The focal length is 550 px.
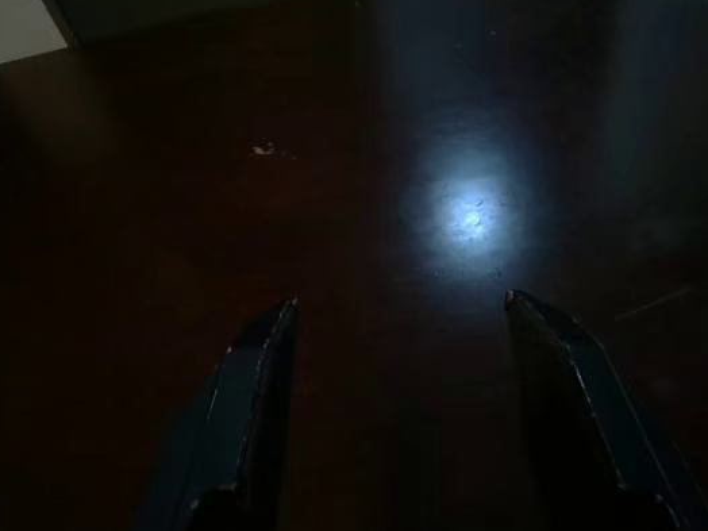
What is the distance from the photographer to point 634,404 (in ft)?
0.24

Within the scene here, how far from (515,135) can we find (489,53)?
9.9 cm

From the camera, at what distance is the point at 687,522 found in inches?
2.45

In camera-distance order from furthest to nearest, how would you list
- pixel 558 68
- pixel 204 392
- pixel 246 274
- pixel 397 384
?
pixel 558 68, pixel 246 274, pixel 397 384, pixel 204 392

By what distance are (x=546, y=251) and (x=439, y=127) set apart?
0.378 feet

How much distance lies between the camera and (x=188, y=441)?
7.3cm

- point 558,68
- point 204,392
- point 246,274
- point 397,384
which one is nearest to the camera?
point 204,392

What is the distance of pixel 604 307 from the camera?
0.22 metres

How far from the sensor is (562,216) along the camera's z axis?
25.6cm

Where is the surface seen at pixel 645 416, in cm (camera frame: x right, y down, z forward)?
(3.9, 2.0, 7.3)

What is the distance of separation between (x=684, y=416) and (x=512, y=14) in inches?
12.97

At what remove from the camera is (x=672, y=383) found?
0.19 meters

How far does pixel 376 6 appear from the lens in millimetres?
467

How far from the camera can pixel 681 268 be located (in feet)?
0.74

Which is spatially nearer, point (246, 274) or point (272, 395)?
point (272, 395)

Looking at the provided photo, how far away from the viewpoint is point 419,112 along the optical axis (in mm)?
337

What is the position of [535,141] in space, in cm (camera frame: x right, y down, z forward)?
(10.0, -6.8, 29.8)

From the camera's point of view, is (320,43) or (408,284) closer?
(408,284)

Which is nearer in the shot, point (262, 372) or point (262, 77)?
point (262, 372)

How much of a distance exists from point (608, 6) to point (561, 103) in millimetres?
134

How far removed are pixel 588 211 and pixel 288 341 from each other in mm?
201

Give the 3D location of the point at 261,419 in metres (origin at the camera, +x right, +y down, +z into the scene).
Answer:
(-0.013, 0.021, 0.076)

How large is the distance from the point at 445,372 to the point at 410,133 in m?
0.16
